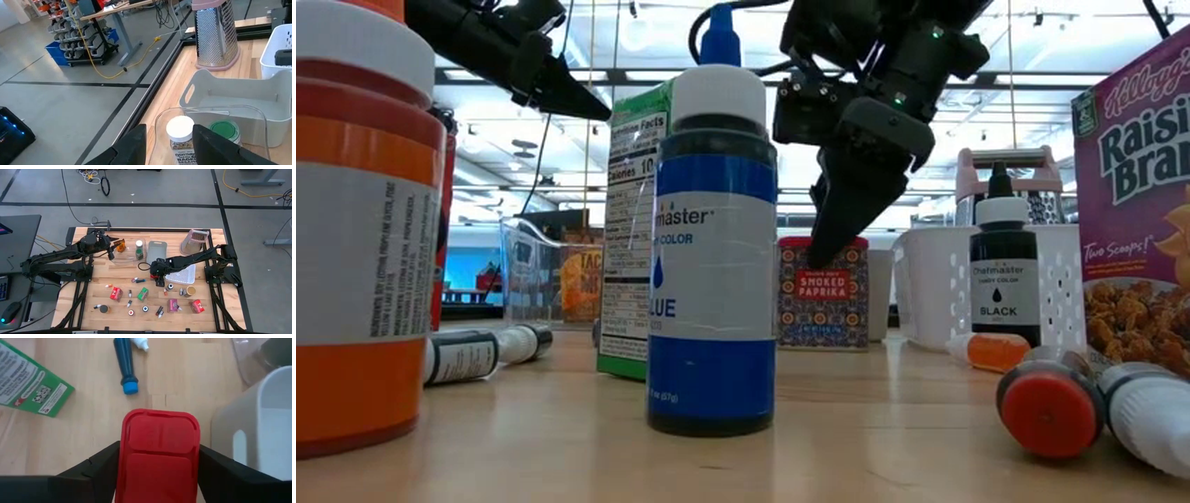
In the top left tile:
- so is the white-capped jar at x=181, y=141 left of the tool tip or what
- No.
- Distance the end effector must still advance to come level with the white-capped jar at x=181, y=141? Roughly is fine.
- 14 cm.
